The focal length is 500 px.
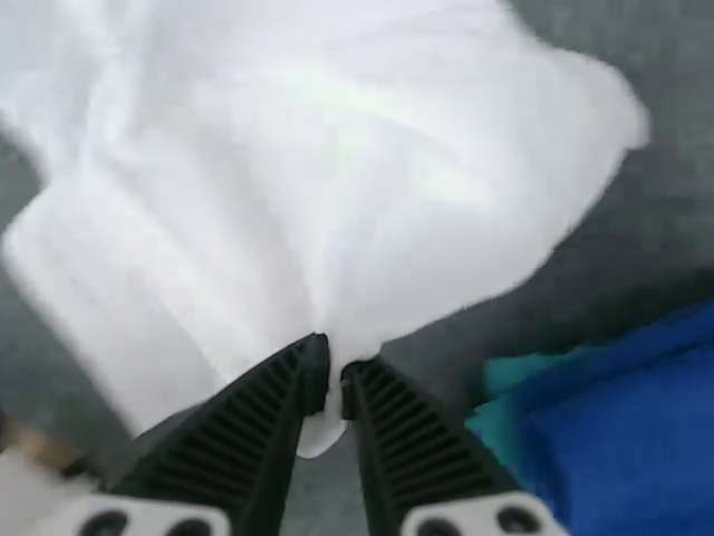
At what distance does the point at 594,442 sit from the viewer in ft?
0.644

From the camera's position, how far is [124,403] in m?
0.234

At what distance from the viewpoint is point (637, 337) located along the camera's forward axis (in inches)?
8.81

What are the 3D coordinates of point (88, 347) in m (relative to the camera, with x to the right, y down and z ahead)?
(-0.123, 0.035, 0.223)

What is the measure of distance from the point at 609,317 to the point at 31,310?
0.276 meters

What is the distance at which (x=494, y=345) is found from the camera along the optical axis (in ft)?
0.849

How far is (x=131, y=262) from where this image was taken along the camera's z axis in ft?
0.676

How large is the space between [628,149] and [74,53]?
24.2 centimetres

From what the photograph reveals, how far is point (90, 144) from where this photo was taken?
198 millimetres

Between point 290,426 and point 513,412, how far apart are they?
0.142m

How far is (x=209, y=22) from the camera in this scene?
0.639 ft

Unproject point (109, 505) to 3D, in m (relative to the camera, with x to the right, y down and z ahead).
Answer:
(-0.037, 0.034, 0.072)

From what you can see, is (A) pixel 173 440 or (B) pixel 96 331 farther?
(B) pixel 96 331

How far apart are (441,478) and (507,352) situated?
186 mm

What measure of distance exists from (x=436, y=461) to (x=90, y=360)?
192mm

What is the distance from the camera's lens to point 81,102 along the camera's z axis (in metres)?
0.195

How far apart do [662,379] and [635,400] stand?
14mm

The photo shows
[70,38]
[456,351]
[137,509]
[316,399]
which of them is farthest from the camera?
[456,351]

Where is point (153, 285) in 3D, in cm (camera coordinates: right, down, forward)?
(-8.9, 0.7, 20.9)

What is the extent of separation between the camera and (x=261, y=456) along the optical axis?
89mm

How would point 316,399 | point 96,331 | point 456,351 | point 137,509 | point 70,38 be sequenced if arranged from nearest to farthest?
point 137,509, point 316,399, point 70,38, point 96,331, point 456,351

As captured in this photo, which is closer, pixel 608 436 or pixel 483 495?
pixel 483 495

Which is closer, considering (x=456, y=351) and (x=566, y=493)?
(x=566, y=493)
